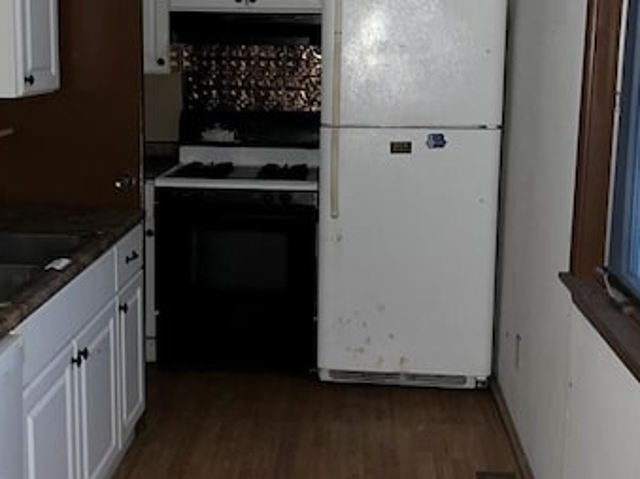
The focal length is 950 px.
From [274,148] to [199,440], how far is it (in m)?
1.58

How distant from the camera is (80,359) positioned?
2.75 m

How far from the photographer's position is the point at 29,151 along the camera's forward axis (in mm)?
3571

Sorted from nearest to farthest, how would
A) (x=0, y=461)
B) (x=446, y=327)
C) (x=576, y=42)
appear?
(x=0, y=461), (x=576, y=42), (x=446, y=327)

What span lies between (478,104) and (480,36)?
0.27 metres

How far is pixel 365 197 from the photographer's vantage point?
3961 mm

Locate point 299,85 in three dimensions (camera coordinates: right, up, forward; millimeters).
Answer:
(-102, 751, 4597)

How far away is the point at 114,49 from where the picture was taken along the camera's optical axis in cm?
347

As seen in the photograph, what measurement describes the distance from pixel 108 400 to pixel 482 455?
140 cm

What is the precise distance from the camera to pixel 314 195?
4.07 meters

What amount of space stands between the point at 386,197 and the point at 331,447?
1.05 metres

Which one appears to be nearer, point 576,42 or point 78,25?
point 576,42

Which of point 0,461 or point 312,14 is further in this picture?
point 312,14

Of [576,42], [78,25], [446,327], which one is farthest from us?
[446,327]

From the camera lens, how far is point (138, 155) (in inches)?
140

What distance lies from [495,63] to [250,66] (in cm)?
129

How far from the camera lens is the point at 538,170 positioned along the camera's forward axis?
3.26 meters

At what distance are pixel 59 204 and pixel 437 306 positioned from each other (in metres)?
1.62

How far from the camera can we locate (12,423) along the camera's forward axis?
215cm

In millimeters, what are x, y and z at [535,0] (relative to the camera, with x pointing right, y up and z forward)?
(769, 856, 3412)

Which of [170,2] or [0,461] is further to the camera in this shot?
[170,2]

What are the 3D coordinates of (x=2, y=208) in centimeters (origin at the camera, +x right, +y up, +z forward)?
(-119, 12, 349)

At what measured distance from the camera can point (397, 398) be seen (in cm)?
409
